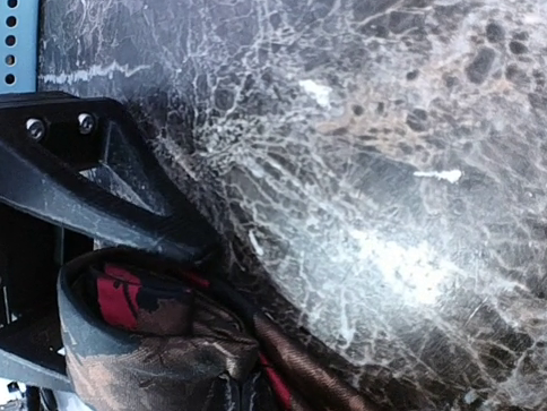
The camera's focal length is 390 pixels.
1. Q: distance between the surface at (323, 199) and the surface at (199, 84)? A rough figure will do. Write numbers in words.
five centimetres
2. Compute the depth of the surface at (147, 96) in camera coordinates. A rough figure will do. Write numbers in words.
twelve centimetres
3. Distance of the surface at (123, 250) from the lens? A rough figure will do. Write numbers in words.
nine centimetres
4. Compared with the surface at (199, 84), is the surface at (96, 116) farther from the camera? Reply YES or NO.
YES
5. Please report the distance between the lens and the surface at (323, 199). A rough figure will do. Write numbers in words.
eight centimetres
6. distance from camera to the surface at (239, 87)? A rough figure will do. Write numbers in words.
nine centimetres
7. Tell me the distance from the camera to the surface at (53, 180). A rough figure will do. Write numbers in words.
nine centimetres
